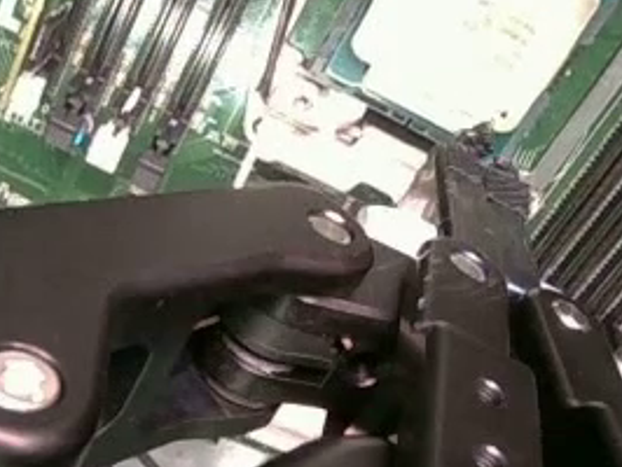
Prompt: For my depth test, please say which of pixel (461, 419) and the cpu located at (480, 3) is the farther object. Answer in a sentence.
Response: Comparing the cpu located at (480, 3) and pixel (461, 419), the more distant object is the cpu located at (480, 3).

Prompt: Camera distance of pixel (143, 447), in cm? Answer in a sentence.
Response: The z-distance from the camera to pixel (143, 447) is 10.6 cm.

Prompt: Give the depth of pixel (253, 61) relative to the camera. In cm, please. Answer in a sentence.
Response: Measured from the camera, pixel (253, 61) is 21.0 cm away.

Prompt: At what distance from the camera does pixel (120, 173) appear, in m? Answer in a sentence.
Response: Measured from the camera, pixel (120, 173) is 0.213 m away.

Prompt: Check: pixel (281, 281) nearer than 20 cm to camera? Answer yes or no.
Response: yes

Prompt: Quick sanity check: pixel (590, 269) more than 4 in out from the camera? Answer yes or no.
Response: yes

